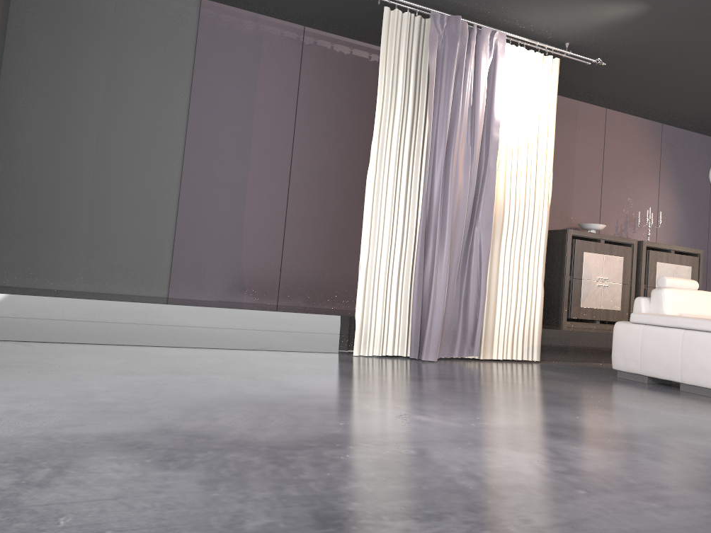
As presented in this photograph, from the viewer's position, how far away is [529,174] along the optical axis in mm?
5693

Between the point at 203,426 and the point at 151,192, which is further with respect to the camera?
the point at 151,192

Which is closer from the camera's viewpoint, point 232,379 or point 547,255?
point 232,379

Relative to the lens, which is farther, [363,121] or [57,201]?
[363,121]

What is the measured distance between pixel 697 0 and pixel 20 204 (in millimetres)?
5575

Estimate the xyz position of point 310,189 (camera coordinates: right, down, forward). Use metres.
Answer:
(-0.43, -0.74, 6.02)

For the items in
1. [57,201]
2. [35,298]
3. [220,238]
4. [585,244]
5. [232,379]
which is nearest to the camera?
[232,379]

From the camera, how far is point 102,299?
4.33 metres

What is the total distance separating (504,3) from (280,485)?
463 centimetres

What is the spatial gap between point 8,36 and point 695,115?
7.46 metres

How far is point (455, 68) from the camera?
5.12 metres

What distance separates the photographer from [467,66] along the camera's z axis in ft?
17.0

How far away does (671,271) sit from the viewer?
7.58 meters

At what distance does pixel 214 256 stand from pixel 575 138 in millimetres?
4544

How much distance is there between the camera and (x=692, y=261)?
305 inches

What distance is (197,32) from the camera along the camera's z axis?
555 cm

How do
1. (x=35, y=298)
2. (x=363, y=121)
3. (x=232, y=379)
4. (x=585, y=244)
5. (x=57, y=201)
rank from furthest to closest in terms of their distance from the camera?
(x=585, y=244) > (x=363, y=121) > (x=57, y=201) > (x=35, y=298) > (x=232, y=379)

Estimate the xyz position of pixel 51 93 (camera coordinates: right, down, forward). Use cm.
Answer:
(-248, -142, 506)

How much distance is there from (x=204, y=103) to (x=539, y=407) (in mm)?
3901

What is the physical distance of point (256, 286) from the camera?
580cm

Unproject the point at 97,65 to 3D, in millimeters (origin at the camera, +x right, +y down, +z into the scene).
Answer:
(-2173, -1692, 5203)

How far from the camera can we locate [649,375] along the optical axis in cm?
483

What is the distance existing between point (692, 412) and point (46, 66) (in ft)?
17.3
